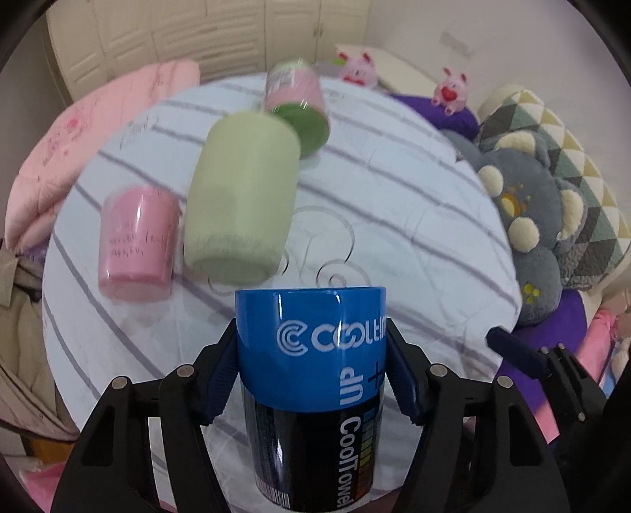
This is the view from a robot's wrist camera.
1. Given the surface at (x=404, y=442) and the surface at (x=345, y=302), return the one farther from the camera.
the surface at (x=404, y=442)
2. What's the depth to the surface at (x=413, y=94) (centimetres)?
82.0 cm
3. Find the depth of the surface at (x=120, y=364). In centimetres, please.
13.1 cm
4. Depth difference? the surface at (x=180, y=236) vs. the surface at (x=226, y=350). In centimetres, please.
9.0 cm
